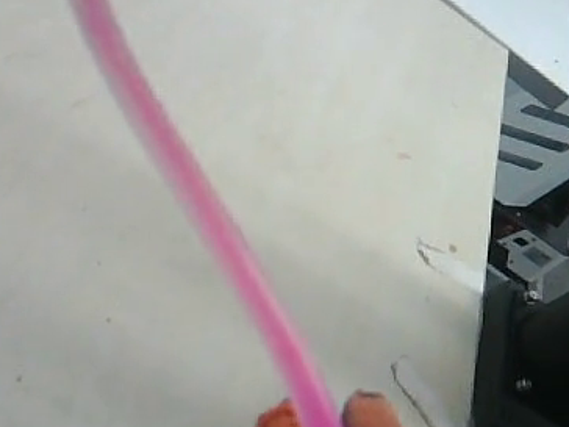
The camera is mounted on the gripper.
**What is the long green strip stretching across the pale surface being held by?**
The long strip is pink, not green, and it is held between two fingertips or gripper tips.

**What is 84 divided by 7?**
It's 12

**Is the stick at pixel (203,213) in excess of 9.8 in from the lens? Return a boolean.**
true

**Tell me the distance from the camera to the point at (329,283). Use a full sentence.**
Looking through the camera, the point at (329,283) is about 17.2 in away.

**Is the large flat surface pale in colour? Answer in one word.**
Yes

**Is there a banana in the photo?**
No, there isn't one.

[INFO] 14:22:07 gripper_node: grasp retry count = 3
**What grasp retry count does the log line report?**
3 retries

